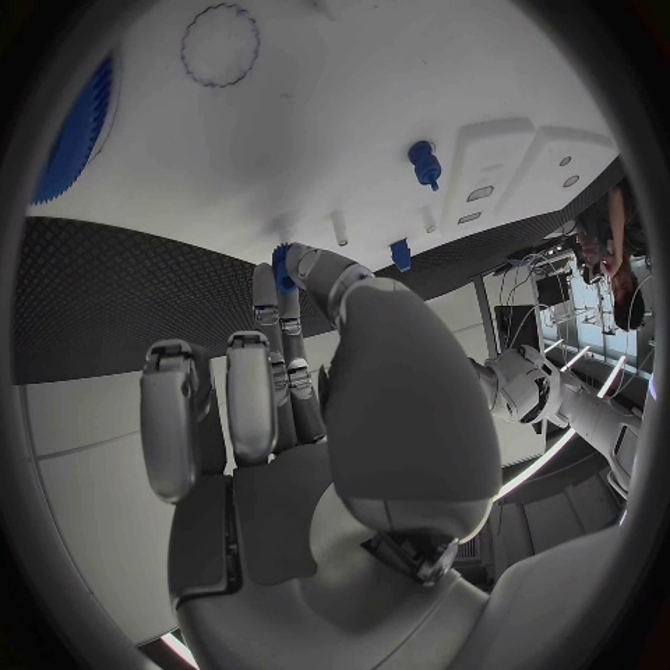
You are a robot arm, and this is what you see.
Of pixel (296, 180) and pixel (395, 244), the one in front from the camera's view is pixel (296, 180).
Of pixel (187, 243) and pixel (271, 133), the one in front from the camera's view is pixel (271, 133).
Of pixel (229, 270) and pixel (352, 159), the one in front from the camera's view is pixel (352, 159).
